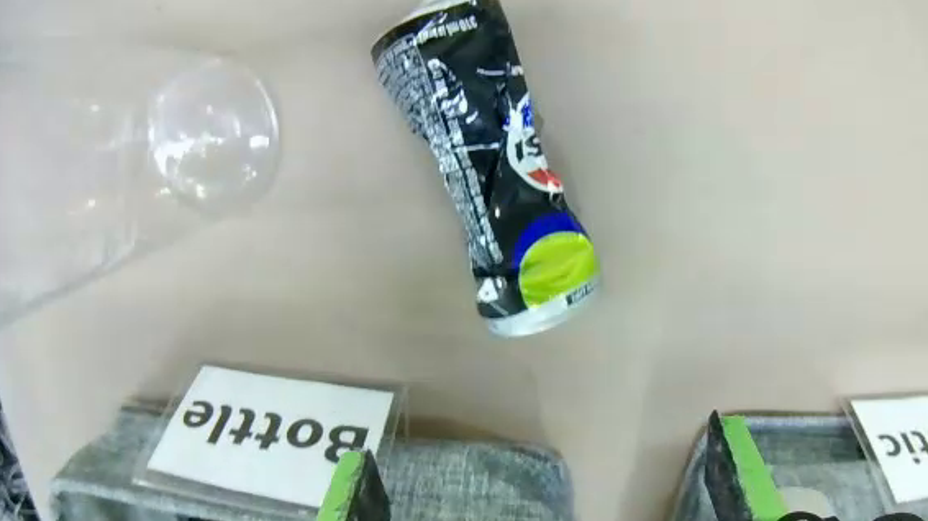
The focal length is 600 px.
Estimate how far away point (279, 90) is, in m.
0.257
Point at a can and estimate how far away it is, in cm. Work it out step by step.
Pixel: (492, 166)
Edge pixels: (423, 2), (558, 322)
Apparent size = √((558 - 423)² + (322 - 2)²) = 347 px
Actual size ≈ 13.1 cm
Depth = focal length · actual size / apparent size = 600 · 13.1 / 347 = 22.7 cm
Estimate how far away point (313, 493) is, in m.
0.236
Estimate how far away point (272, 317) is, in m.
0.288
